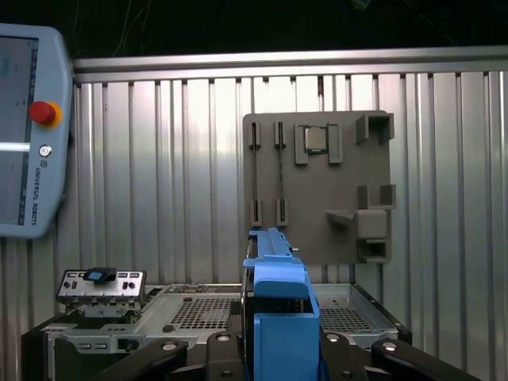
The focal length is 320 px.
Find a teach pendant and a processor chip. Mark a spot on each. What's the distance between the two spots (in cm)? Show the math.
Teach pendant: pixel (32, 128), depth ≈ 43.0 cm
Processor chip: pixel (315, 140), depth ≈ 43.9 cm
Gap across the image ≈ 39.4 cm
Depth gap = 43.9 − 43.0 = 0.9 cm
Straight-line distance = √(gap across the image² + depth gap²) = √(39.4² + 0.9²) = 39.4 cm
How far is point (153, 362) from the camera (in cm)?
9.4
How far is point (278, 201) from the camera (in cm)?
42.8
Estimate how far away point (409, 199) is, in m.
0.452
